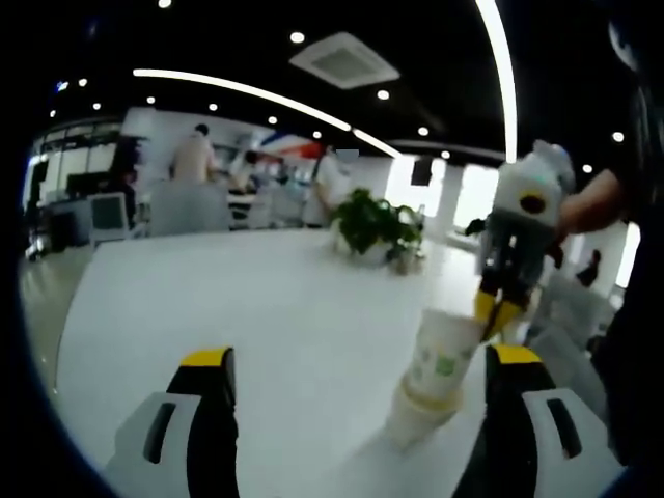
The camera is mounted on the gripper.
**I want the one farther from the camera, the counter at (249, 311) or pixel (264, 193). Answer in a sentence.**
Of the counter at (249, 311) and pixel (264, 193), the one sitting further away is pixel (264, 193).

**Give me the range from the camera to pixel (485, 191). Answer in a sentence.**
The distance from the camera to pixel (485, 191) is 4364 millimetres.

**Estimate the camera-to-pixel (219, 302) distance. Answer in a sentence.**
Measured from the camera, pixel (219, 302) is 430 millimetres away.

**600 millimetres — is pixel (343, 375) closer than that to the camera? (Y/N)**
Y.

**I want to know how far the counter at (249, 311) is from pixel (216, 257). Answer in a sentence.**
Measured point to point, the counter at (249, 311) and pixel (216, 257) are 360 millimetres apart.

